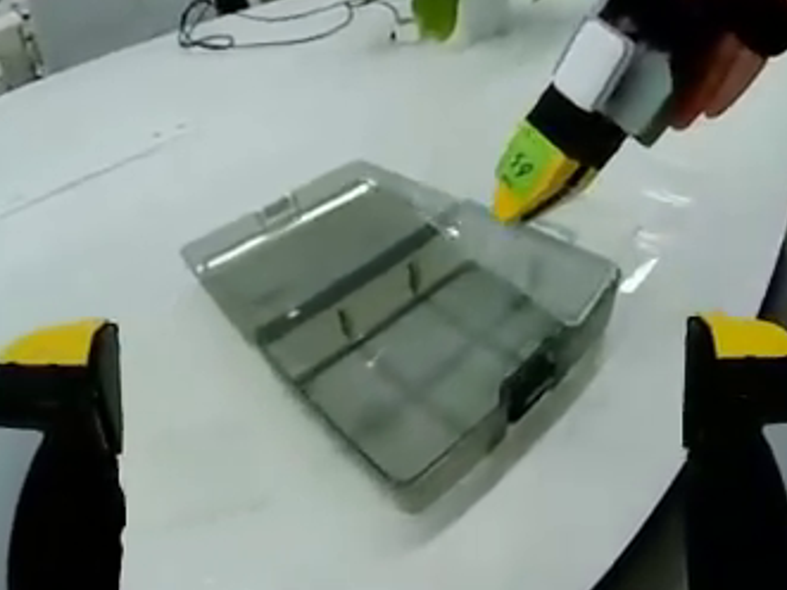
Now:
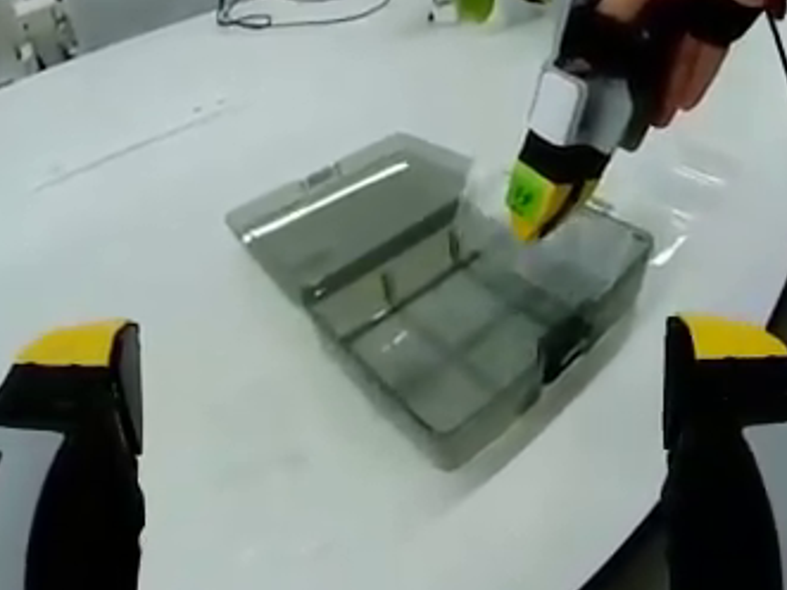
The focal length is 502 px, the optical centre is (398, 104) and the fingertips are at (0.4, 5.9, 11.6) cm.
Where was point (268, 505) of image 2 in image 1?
[229, 550]
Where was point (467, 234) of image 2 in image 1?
[428, 265]
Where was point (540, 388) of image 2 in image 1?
[506, 427]
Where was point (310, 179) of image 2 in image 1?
[267, 210]
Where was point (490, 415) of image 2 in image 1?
[457, 454]
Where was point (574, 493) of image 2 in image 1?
[542, 535]
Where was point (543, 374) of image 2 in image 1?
[507, 414]
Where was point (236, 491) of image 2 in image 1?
[197, 535]
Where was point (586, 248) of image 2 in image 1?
[550, 280]
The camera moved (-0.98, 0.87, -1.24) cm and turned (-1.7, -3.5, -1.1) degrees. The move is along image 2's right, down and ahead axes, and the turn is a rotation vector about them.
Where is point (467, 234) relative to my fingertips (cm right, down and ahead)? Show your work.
Match in image 1: (428, 265)
Lens distortion: too large to triangulate
Depth ≈ 31.6 cm
Right of the camera ≈ 4.5 cm
Down from the camera ≈ 8.4 cm
From the fingertips = (right, down, depth) − fingertips = (4.5, 8.4, 31.6) − (0.4, 5.9, 11.6) = (4.1, 2.5, 20.0) cm
If I closed now, would that point be between the fingertips? no
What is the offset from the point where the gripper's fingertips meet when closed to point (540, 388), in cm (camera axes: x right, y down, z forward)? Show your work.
Match in image 1: (506, 427)
Lens distortion: too large to triangulate
Depth ≈ 20.7 cm
Right of the camera ≈ 6.9 cm
Down from the camera ≈ 13.7 cm
From the fingertips = (right, down, depth) − fingertips = (6.9, 13.7, 20.7) − (0.4, 5.9, 11.6) = (6.5, 7.8, 9.1) cm
If I closed now, would that point be between the fingertips? no
